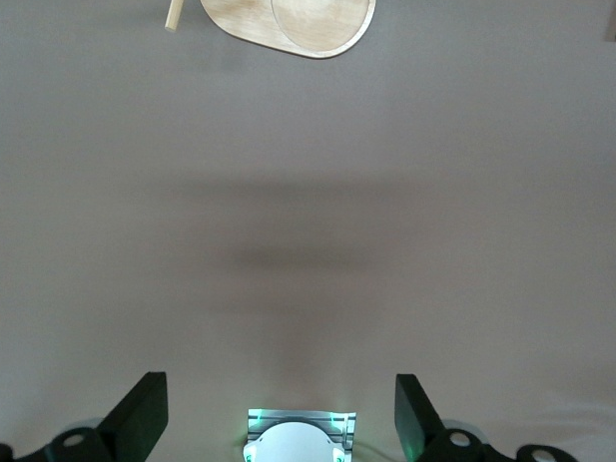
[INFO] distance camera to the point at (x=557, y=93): 512 mm
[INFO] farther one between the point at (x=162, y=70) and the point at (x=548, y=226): the point at (x=548, y=226)
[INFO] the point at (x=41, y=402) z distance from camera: 684 mm
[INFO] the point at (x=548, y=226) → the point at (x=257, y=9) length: 509 mm
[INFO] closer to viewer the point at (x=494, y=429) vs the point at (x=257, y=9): the point at (x=257, y=9)
